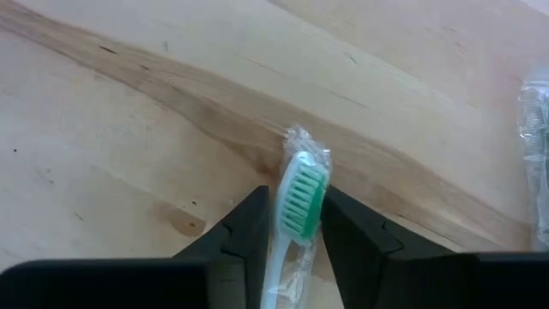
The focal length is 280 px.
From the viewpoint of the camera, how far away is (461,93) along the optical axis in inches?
4.29

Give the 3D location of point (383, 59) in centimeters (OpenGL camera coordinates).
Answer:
(4.3, 3.6, -10.9)

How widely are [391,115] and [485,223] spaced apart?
58mm

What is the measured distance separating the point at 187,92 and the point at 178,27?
25 millimetres

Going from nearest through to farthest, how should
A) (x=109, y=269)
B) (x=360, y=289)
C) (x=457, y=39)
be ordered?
(x=109, y=269)
(x=360, y=289)
(x=457, y=39)

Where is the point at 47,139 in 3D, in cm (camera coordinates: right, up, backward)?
(-9.0, 0.5, -11.1)

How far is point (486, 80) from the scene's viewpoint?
0.109 m

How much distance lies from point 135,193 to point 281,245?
2.44 inches

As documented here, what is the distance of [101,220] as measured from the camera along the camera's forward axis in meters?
0.112

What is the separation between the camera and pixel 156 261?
36 mm

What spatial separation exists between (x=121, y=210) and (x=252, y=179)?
0.179 ft

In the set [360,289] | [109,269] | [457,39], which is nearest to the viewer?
[109,269]

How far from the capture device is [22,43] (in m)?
0.110

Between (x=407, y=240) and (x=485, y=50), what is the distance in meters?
0.090

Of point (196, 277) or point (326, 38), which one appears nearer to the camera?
point (196, 277)

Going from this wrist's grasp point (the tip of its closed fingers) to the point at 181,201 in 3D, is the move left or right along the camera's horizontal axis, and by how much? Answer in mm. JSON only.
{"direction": "left", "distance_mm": 47}

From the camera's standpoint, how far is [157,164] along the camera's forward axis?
4.38 inches

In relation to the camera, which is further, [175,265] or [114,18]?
[114,18]

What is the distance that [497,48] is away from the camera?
0.108 metres

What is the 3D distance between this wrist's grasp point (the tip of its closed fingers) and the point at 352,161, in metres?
0.026

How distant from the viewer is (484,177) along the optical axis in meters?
0.110

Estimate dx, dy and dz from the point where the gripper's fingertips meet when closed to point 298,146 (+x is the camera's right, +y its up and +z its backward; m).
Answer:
(0.000, 0.021, 0.000)

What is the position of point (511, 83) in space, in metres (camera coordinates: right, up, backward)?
(0.094, 0.027, -0.109)

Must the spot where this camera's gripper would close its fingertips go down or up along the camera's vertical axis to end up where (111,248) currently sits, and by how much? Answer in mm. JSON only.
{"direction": "down", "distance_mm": 20}

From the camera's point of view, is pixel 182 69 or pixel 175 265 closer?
pixel 175 265

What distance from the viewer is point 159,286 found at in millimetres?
36

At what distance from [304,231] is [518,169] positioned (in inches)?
3.55
